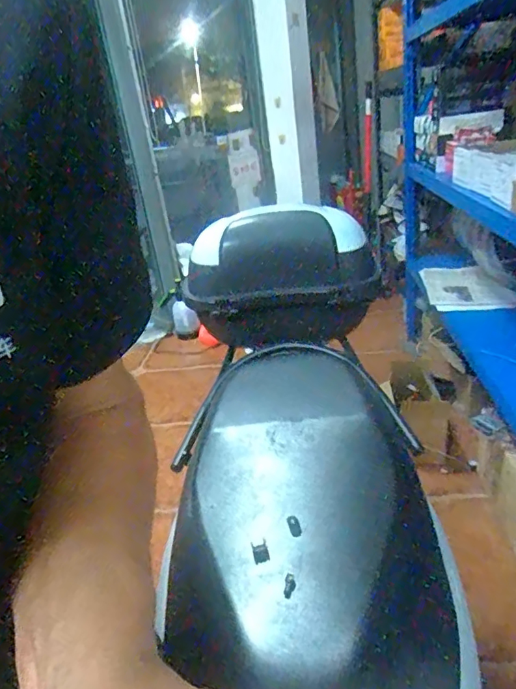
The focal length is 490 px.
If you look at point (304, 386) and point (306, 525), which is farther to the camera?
point (304, 386)

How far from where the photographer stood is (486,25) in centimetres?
215.3

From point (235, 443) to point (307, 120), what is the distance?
245.1 centimetres

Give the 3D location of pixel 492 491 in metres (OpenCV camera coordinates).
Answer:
(0.705, 0.440, 1.499)

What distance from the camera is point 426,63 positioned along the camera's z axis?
2476mm

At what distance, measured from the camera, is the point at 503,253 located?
1823mm

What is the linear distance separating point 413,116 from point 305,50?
0.73 metres

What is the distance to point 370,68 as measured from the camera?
98.11 inches

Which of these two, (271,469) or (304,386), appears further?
(304,386)

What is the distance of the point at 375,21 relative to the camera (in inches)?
91.75

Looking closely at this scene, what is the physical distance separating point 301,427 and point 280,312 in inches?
10.55

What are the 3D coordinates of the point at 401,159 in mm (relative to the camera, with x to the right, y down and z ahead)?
(722, -931, 2442)

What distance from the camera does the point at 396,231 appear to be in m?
2.75

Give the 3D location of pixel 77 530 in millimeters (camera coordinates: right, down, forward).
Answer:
(-88, 90, 244)

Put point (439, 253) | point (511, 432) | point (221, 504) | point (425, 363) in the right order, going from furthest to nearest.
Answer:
point (439, 253)
point (425, 363)
point (511, 432)
point (221, 504)

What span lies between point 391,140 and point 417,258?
2.004 ft

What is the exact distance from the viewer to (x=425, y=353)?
2048 mm

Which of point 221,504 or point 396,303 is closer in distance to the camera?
point 221,504

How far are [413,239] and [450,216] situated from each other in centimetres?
33.7

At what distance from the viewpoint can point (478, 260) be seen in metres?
2.00

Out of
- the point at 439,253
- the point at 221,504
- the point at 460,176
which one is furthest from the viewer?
the point at 439,253

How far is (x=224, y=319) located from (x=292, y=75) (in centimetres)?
216.1

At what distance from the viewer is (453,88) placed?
2491 millimetres
